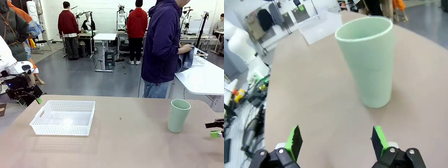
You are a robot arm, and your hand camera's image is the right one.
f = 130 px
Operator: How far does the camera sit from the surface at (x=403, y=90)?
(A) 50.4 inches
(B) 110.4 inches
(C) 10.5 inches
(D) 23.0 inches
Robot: C
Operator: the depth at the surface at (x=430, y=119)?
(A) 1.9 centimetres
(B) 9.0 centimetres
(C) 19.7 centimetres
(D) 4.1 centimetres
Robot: C
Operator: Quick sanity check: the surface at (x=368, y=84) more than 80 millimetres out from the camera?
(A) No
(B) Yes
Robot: B
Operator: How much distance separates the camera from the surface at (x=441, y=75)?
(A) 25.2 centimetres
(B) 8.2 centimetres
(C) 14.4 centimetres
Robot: A
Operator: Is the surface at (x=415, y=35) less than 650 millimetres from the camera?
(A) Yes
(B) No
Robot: A
